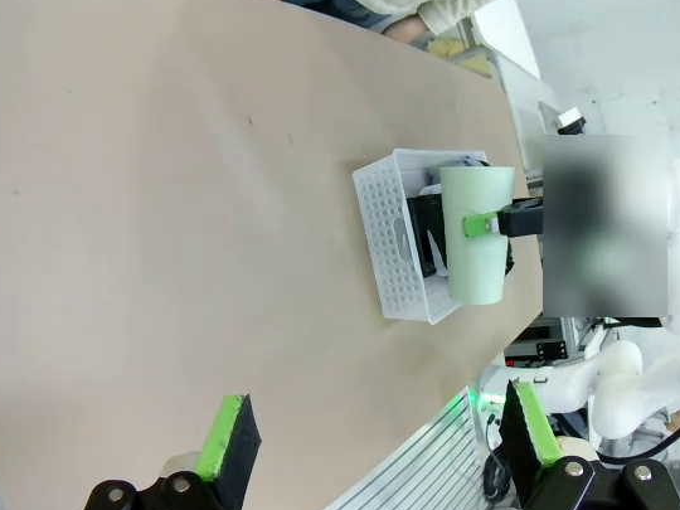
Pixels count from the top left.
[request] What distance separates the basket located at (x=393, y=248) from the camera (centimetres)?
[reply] ~54.5 cm
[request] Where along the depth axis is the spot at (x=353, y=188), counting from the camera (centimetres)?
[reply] ~57.1 cm
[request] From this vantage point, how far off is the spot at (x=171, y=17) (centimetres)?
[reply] ~39.7 cm
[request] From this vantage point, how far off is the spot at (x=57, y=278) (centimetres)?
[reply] ~29.5 cm
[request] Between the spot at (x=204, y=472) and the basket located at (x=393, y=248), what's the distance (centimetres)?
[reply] ~46.3 cm
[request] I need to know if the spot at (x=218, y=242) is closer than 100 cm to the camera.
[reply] Yes
